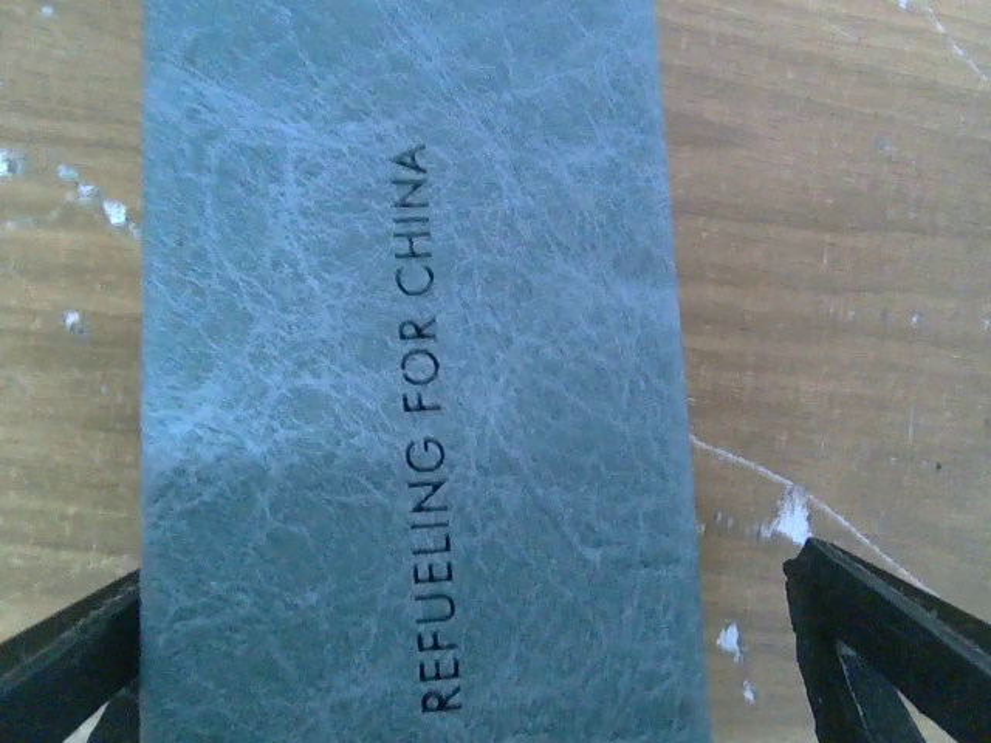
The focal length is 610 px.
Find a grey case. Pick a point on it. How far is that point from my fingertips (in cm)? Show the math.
Where the fingertips would meet: at (500, 582), depth: about 9.6 cm
Grey case: at (418, 506), depth: about 7.0 cm
Forward = object depth - fingertip depth = 7.0 - 9.6 = -2.6 cm
Right of the fingertips: about -1.0 cm
Down from the fingertips: about -1.8 cm
Distance = sqrt(forward^2 + right^2 + down^2) = sqrt((-2.6)^2 + (-1.0)^2 + (-1.8)^2) = 3.3 cm
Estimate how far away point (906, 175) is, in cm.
12.1
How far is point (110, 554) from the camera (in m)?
0.096
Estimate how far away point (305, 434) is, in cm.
6.9
